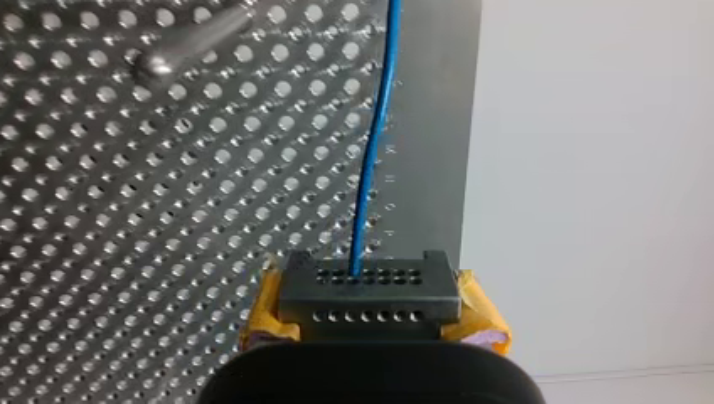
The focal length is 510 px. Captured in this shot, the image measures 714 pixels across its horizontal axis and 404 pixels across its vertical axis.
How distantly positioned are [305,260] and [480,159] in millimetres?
221

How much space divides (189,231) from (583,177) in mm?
262

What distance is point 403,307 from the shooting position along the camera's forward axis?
0.115 metres

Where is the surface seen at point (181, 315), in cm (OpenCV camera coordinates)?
(-12.7, 7.1, 36.1)

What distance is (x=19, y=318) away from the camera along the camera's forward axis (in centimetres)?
35.6

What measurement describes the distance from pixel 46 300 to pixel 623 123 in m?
0.401

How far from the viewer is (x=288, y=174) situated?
1.042 feet

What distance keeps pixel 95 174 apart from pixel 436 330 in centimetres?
26.9

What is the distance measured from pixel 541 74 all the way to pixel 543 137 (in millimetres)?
40

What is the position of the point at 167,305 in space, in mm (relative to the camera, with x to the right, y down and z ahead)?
(-134, 63, 357)

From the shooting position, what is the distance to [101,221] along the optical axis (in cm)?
32.8

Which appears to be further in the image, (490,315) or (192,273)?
(192,273)

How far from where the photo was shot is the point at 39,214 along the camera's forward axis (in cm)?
32.1

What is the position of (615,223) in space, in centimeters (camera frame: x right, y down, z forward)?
(17.8, 0.5, 35.4)

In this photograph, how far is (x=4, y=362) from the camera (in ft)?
1.220

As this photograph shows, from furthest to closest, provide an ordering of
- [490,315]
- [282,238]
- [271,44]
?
[282,238]
[271,44]
[490,315]

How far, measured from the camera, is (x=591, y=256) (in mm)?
366

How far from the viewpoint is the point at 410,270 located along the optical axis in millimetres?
125

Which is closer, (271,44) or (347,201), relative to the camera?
(271,44)

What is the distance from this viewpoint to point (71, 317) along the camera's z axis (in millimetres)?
357

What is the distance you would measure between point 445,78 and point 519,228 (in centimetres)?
12.1

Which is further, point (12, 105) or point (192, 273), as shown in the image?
point (192, 273)

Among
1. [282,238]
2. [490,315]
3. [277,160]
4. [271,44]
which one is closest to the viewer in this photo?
[490,315]
